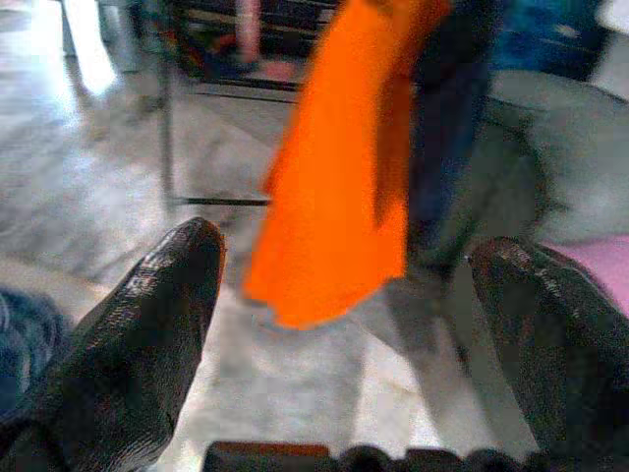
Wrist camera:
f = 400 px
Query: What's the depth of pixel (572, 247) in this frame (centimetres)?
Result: Approx. 61.1 cm
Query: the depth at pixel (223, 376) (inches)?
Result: Approx. 31.2 in
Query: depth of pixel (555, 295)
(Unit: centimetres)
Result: Approx. 7.1 cm
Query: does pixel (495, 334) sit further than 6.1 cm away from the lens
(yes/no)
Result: Yes
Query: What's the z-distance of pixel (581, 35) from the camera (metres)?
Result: Approx. 0.858 m
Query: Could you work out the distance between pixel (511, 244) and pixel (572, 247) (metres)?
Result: Approx. 0.626 m
